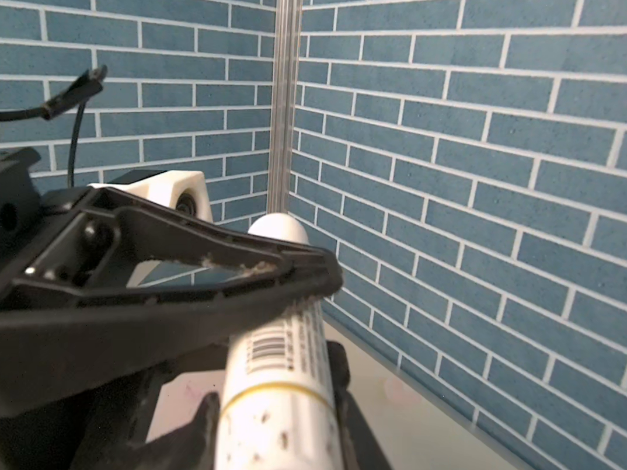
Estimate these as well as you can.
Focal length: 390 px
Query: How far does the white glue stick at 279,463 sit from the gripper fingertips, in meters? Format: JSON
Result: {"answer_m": 0.027}
